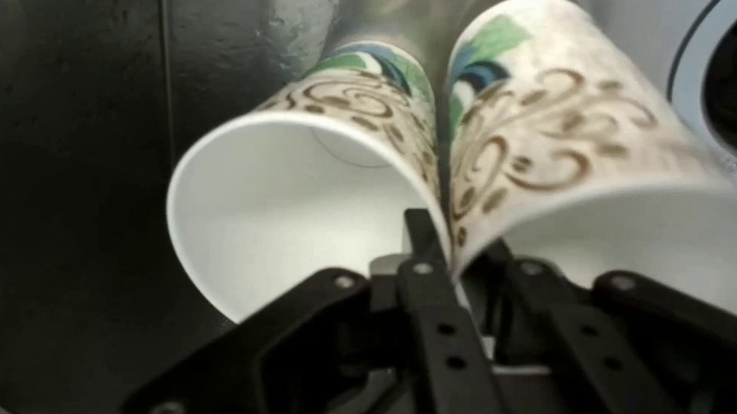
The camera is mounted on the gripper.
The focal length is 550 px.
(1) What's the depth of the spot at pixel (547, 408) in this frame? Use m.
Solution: roughly 0.090 m
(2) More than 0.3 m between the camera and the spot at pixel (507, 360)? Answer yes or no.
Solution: no
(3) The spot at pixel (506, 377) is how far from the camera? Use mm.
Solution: roughly 97 mm
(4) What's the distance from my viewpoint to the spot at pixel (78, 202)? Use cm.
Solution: roughly 22.6 cm
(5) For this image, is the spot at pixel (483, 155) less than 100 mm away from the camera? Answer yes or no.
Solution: no
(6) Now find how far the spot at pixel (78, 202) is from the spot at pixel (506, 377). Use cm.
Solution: roughly 19.8 cm
